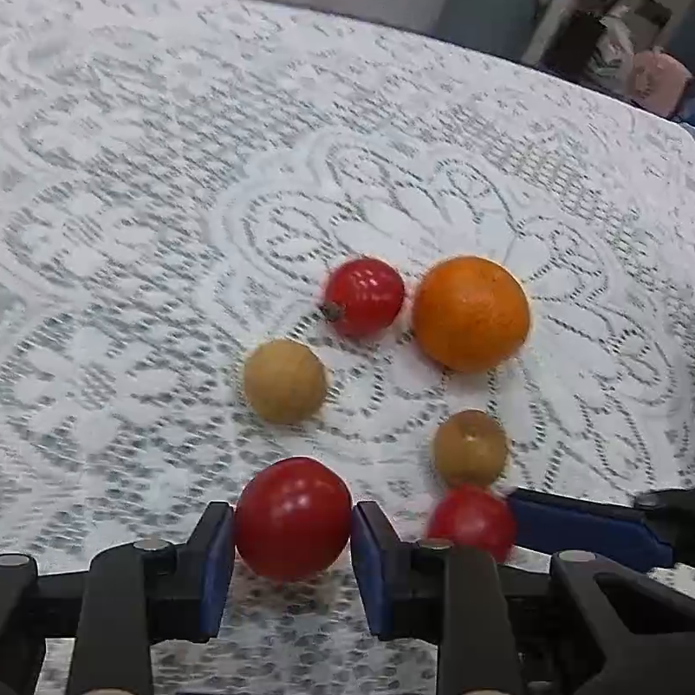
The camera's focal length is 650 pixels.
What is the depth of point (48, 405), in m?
0.193
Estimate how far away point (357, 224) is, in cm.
29.6
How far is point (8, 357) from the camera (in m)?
0.198
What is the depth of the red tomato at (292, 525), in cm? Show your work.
Actual size ≈ 3.0 cm
Edge pixels: (292, 457), (292, 581)
Size in pixels = 581 - 457 = 124 px
Distance = focal length * actual size / size in pixels = 650 * 3.0 / 124 = 15.7 cm
